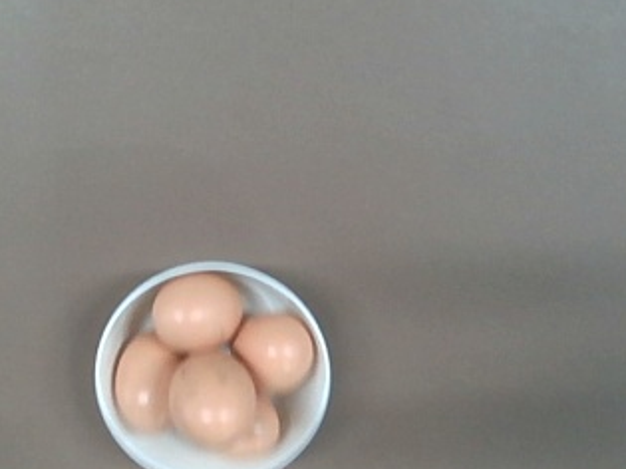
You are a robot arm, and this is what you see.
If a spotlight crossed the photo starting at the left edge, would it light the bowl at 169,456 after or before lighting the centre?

before

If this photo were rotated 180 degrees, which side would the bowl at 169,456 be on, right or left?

right

